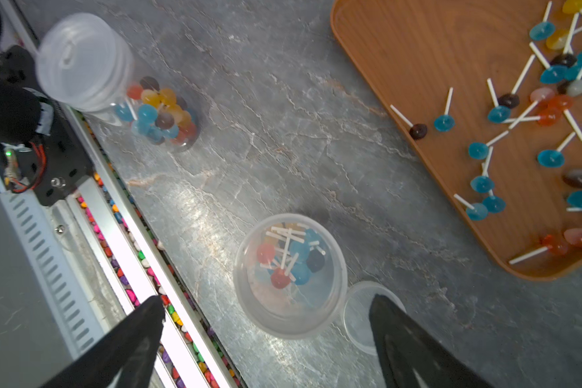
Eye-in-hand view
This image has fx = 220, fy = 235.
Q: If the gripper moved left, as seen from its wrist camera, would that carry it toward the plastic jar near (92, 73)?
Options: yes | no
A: yes
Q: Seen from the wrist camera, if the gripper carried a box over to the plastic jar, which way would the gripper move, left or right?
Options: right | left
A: left
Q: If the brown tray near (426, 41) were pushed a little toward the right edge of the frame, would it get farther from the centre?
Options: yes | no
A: yes
